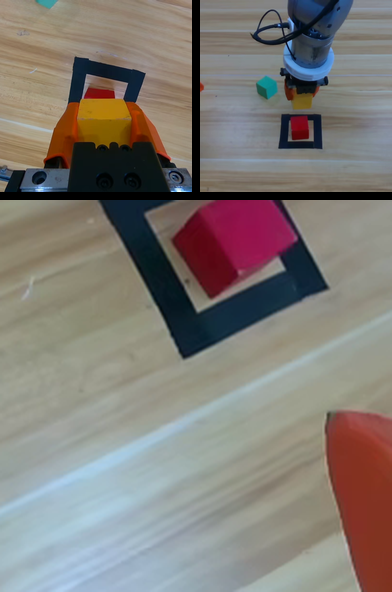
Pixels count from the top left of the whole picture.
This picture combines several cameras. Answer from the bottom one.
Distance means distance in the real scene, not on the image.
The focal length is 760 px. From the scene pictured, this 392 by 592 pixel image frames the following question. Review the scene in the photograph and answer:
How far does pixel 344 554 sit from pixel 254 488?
0.060 m

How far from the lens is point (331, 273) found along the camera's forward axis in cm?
45.6

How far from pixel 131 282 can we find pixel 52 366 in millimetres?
66

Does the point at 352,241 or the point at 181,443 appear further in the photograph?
the point at 352,241

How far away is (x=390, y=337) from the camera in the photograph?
46.1cm

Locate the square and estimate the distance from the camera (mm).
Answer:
[139,256], 414 mm

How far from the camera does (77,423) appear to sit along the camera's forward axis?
38.2 cm

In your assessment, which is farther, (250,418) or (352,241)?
(352,241)

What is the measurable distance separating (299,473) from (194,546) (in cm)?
7.2

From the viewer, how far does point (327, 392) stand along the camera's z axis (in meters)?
0.438

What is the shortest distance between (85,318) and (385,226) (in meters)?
0.196

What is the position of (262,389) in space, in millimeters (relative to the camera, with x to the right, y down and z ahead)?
(34, -4, 424)

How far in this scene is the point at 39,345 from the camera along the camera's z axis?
1.257 feet

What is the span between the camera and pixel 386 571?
12.1 centimetres

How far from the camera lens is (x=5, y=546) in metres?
0.355

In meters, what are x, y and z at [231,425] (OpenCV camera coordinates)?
(0.018, 0.016, 0.413)

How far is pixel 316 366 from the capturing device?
439 millimetres
